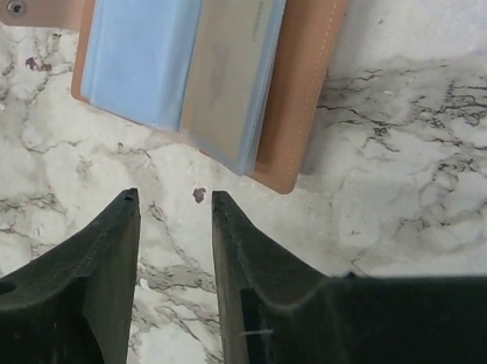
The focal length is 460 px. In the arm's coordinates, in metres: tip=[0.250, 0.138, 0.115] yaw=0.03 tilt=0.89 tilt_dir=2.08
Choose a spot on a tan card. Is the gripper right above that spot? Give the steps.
Tan card: pixel (230, 62)
Going straight down, the gripper lands at: (255, 168)
Offset right in the image ≈ -0.013 m
Offset up in the image ≈ 0.048 m
Image right, in the arm's axes = (cos(yaw), sin(yaw)) = (cos(0.03), sin(0.03)) = (1.000, 0.030)
Image up, in the arm's axes = (-sin(yaw), cos(yaw)) = (-0.030, 1.000)
Move = offset right * image right + offset up * image up = -0.013 * (1.000, 0.030) + 0.048 * (-0.030, 1.000) = (-0.014, 0.048) m
Target = tip + move = (0.250, 0.138) + (-0.014, 0.048) = (0.236, 0.186) m
Length of the move = sqrt((-0.014)^2 + 0.048^2) = 0.050 m
Lined up (within 0.02 m)? 0.050 >= 0.02, so no
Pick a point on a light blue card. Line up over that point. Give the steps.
Light blue card: pixel (142, 33)
Going straight down, the gripper lands at: (255, 168)
Offset right in the image ≈ -0.074 m
Offset up in the image ≈ 0.068 m
Image right, in the arm's axes = (cos(yaw), sin(yaw)) = (cos(0.03), sin(0.03)) = (1.000, 0.030)
Image up, in the arm's axes = (-sin(yaw), cos(yaw)) = (-0.030, 1.000)
Move = offset right * image right + offset up * image up = -0.074 * (1.000, 0.030) + 0.068 * (-0.030, 1.000) = (-0.076, 0.066) m
Target = tip + move = (0.250, 0.138) + (-0.076, 0.066) = (0.174, 0.204) m
Length of the move = sqrt((-0.076)^2 + 0.066^2) = 0.101 m
Lined up to begin with (within 0.02 m)? 0.101 >= 0.02, so no
